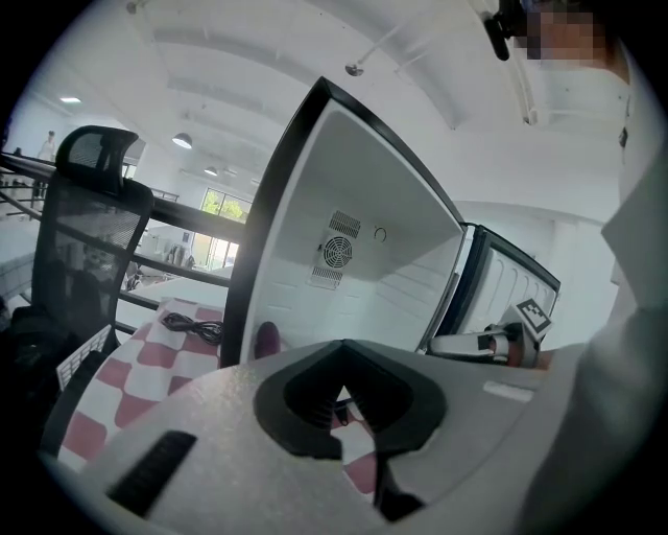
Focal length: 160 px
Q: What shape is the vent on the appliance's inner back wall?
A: The fan vent is round, with slotted grilles above and below it.
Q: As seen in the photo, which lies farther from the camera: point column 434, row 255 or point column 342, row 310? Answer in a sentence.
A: Point column 342, row 310 is further away.
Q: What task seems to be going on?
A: Someone seems to be using a hand-held gripper to put an item into or take it out of a small open fridge.
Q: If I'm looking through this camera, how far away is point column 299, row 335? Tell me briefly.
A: 41.5 cm, roughly.
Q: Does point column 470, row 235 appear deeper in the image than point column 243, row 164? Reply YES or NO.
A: NO.
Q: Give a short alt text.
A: Wrist-camera view of an open mini fridge in an office
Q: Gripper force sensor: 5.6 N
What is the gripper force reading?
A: 5.6 N
